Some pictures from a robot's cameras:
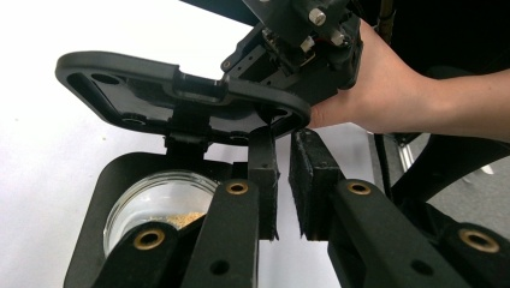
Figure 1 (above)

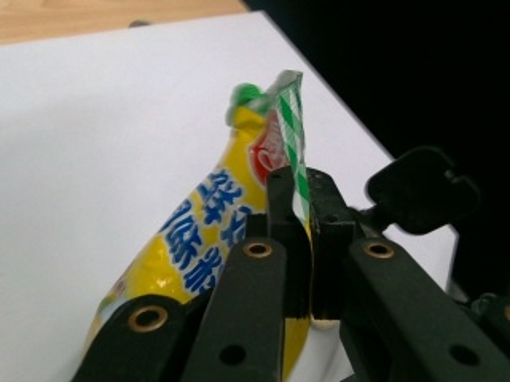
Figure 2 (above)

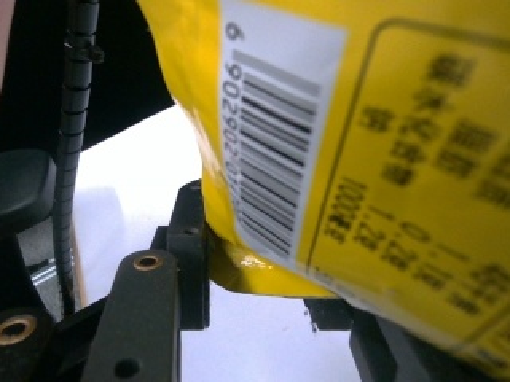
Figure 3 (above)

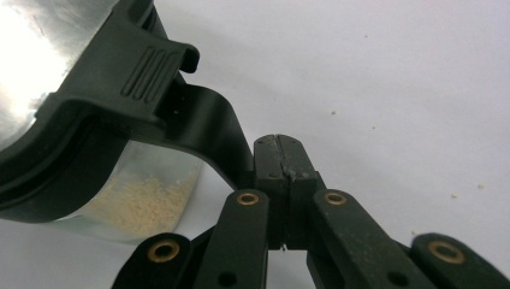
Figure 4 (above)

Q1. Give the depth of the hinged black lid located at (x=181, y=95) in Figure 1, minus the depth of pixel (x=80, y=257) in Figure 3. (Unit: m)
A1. -0.184

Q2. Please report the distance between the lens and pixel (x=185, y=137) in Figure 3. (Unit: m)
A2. 0.334

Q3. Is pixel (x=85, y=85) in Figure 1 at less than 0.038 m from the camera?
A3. Nope.

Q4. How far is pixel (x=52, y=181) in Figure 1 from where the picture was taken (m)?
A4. 0.185

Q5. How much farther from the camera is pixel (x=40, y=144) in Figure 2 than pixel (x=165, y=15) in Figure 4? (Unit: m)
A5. 0.059

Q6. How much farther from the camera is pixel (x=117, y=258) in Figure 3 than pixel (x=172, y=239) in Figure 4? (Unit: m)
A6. 0.193

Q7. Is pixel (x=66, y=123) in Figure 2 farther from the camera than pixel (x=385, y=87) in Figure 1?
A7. Yep.

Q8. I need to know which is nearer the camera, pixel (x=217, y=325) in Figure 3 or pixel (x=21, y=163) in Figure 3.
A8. pixel (x=217, y=325) in Figure 3

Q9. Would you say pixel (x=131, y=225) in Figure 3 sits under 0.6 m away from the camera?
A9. Yep.

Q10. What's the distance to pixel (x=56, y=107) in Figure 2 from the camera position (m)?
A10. 0.284

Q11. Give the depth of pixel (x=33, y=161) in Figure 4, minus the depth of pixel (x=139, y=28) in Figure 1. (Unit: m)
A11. -0.240

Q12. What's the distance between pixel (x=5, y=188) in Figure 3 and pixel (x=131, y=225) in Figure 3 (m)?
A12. 0.092

